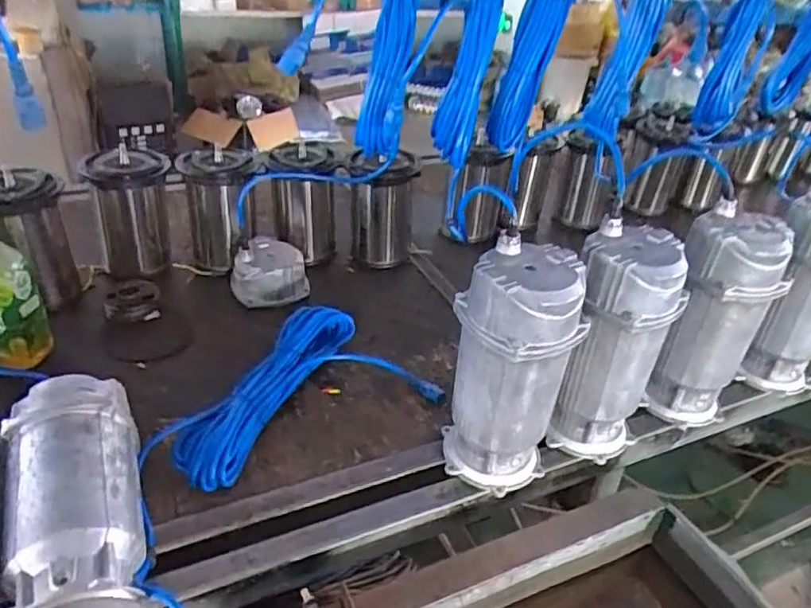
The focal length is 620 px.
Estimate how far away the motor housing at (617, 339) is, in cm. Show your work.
Edges: (643, 225), (599, 462)
Real size: about 31.3 cm
Apparent size = sqrt((643 - 599)^2 + (462 - 225)^2) = 241 px
Distance from the camera = focal length * real size / apparent size = 620 * 31.3 / 241 = 80.5 cm
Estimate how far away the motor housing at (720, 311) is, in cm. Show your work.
Edges: (750, 212), (695, 425)
Real size: about 30.9 cm
Apparent size = sqrt((750 - 695)^2 + (425 - 212)^2) = 220 px
Distance from the camera = focal length * real size / apparent size = 620 * 30.9 / 220 = 87.1 cm
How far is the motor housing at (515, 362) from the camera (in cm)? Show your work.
Edges: (543, 245), (467, 483)
Real size: about 30.2 cm
Apparent size = sqrt((543 - 467)^2 + (483 - 245)^2) = 250 px
Distance from the camera = focal length * real size / apparent size = 620 * 30.2 / 250 = 74.9 cm
